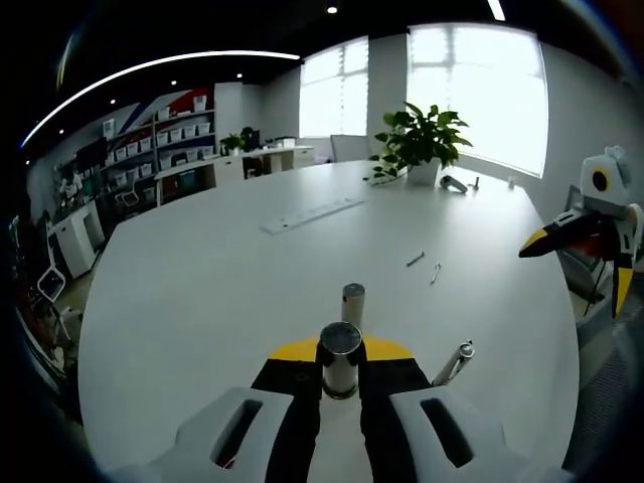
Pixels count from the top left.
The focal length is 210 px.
the spot at (255, 119) camera depth:
4.28 m.
the spot at (443, 370) depth (from camera):
0.13 m.
camera-to-spot at (416, 344) distance:
0.20 m.
greater camera distance (the spot at (391, 259), the spot at (168, 135)):
The spot at (168, 135).
